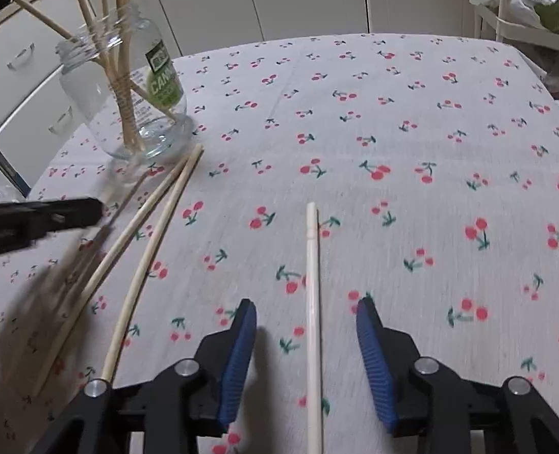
How far apart, point to point, are the tablecloth @ 407,119 and the surface at 164,177?
Just about 17.2 cm.
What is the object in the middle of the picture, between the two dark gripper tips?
It is a thin, pale stick, like a chopstick.
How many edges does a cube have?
12 edges
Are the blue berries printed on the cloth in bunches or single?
The berries on the cloth aren't blue but pinkish red, and many are in small bunches.
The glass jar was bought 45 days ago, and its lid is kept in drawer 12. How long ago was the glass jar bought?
The glass jar was bought 45 days ago.
Can you see whether the pale chopstick @ 313,298 or the surface at 213,264 is farther from the camera?
The surface at 213,264 is further.
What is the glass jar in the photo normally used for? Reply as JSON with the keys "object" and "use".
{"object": "glass jar", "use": "storing food or other small items"}
The pale chopstick @ 313,298 from the surface at 164,232, distance?
Somewhere around 10.0 cm.
